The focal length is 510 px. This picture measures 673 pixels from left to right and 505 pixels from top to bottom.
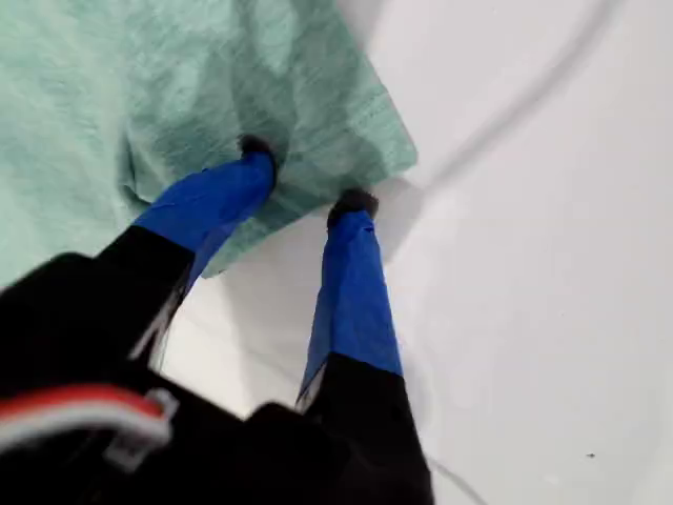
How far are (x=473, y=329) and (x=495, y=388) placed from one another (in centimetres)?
3.3

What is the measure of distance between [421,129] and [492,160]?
24 millimetres

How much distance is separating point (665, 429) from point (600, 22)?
15.5 cm

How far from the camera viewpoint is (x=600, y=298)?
17.7 centimetres

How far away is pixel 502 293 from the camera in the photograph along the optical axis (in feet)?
0.613

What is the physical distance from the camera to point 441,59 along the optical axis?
15.2cm

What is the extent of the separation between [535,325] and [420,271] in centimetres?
4.6

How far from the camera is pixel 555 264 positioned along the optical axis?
0.572ft

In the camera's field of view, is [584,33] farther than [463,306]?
No

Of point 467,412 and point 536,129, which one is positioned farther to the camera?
point 467,412

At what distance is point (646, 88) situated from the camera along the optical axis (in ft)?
0.462

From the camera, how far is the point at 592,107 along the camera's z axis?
147 mm

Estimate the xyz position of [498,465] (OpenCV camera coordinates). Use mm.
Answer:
(78, 101, 246)

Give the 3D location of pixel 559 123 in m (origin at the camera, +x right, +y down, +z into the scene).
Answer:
(0.066, -0.038, 0.151)

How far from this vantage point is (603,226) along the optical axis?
16.3 cm

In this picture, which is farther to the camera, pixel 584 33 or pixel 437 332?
pixel 437 332

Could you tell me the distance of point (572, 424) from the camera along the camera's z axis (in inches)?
8.42

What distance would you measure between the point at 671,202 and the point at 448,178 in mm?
64

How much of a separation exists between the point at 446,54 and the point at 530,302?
0.092 m

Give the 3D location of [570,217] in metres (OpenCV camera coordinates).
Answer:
(0.075, -0.011, 0.164)

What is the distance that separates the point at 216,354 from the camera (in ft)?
0.899
